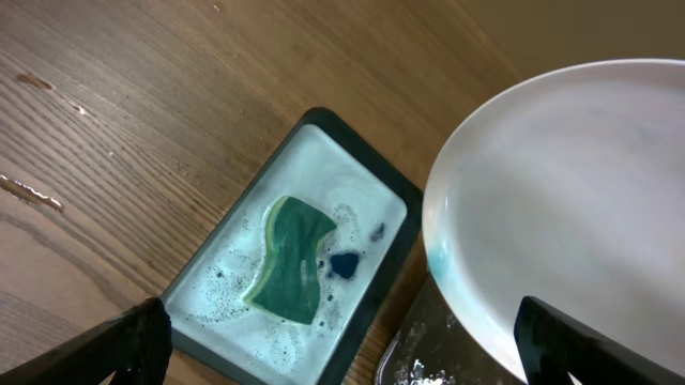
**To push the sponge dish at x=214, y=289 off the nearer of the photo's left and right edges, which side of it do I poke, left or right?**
right

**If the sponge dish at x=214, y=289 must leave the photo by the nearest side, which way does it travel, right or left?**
left

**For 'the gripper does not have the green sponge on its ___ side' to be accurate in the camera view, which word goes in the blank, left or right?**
right

